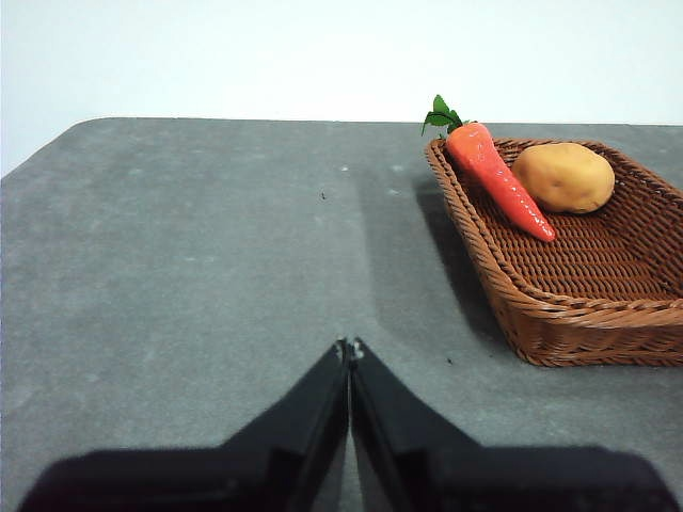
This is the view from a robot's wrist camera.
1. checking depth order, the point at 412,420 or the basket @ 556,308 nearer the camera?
Pretty sure it's the point at 412,420.
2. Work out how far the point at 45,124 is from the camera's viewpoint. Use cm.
Around 69.7 centimeters.
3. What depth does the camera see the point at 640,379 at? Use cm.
Close to 29.6 centimeters.
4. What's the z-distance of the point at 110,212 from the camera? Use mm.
447 millimeters or so.
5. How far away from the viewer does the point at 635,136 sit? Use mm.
Depth: 730 millimeters.
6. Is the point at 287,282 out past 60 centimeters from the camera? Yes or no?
No.
